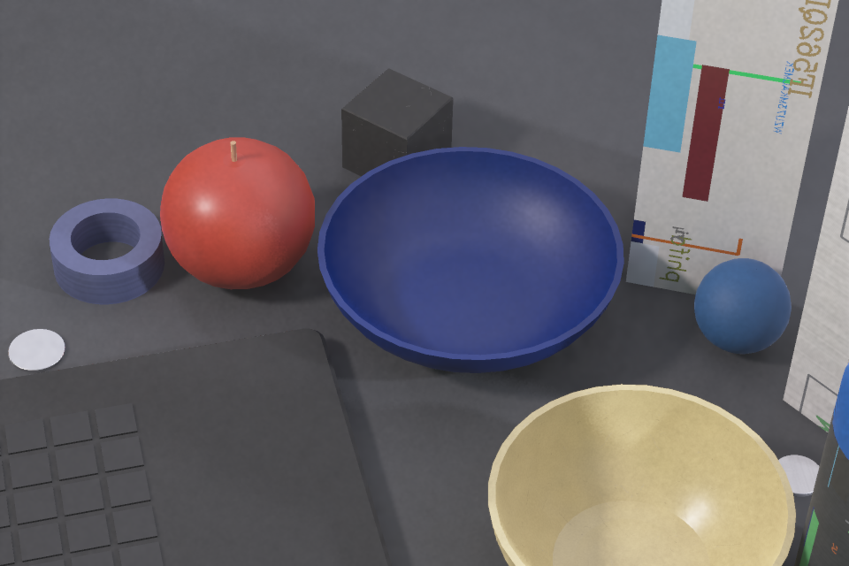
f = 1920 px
Relative to the camera, the coin @ [800, 474] sits at a depth of 81.7 cm.
The z-distance from the camera to the cube @ [393, 122] is 91.8 cm.
In the comparison between the surface at [746, 204] and the surface at [312, 94], the closer to the camera is the surface at [746, 204].
Of the pair the surface at [437, 500] and the surface at [840, 459], the one farther out is the surface at [437, 500].
The Euclidean distance from the cube @ [393, 122] to the surface at [840, 459] measures 31.4 cm.
In camera coordinates, the surface at [600, 553] has a depth of 78.3 cm.
The surface at [246, 198] lies at a distance from the coin @ [800, 474] of about 26.8 cm.
The segment joining the surface at [312, 94] and the surface at [600, 553] has a length of 32.2 cm.
